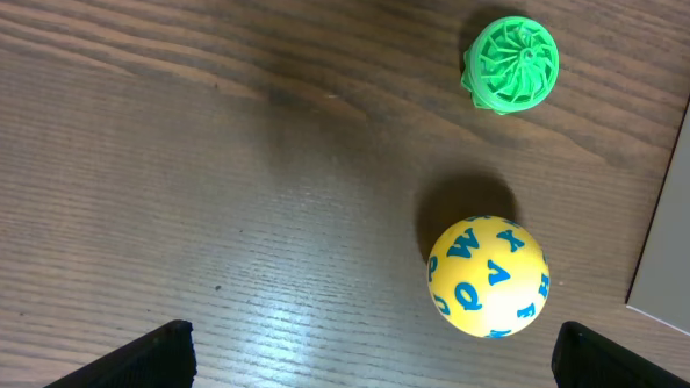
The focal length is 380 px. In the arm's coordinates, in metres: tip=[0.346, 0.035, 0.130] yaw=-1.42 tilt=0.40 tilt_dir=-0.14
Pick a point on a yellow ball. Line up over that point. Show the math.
Yellow ball: at (488, 270)
Going straight down, the gripper lands at: (340, 247)
Error right in the image ≈ 0.069 m
Error up in the image ≈ -0.001 m
Image right, in the arm's axes = (cos(yaw), sin(yaw)) = (cos(-1.42), sin(-1.42)) = (0.150, -0.989)
Image up, in the arm's axes = (-sin(yaw), cos(yaw)) = (0.989, 0.150)
Move = error right * image right + error up * image up = 0.069 * (0.150, -0.989) + (-0.001) * (0.989, 0.150) = (0.009, -0.068) m
New position = tip + move = (0.346, 0.035) + (0.009, -0.068) = (0.355, -0.033) m
Distance to move = sqrt(0.009^2 + (-0.068)^2) = 0.069 m
Already lined up (within 0.02 m)? 0.069 >= 0.02, so no
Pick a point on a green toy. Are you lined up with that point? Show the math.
Green toy: at (511, 57)
Going straight down, the gripper lands at: (340, 247)
Error right in the image ≈ 0.091 m
Error up in the image ≈ 0.109 m
Image right, in the arm's axes = (cos(yaw), sin(yaw)) = (cos(-1.42), sin(-1.42)) = (0.150, -0.989)
Image up, in the arm's axes = (-sin(yaw), cos(yaw)) = (0.989, 0.150)
Move = error right * image right + error up * image up = 0.091 * (0.150, -0.989) + 0.109 * (0.989, 0.150) = (0.121, -0.074) m
New position = tip + move = (0.346, 0.035) + (0.121, -0.074) = (0.467, -0.039) m
Distance to move = sqrt(0.121^2 + (-0.074)^2) = 0.142 m
Lined up (within 0.02 m)? 0.142 >= 0.02, so no
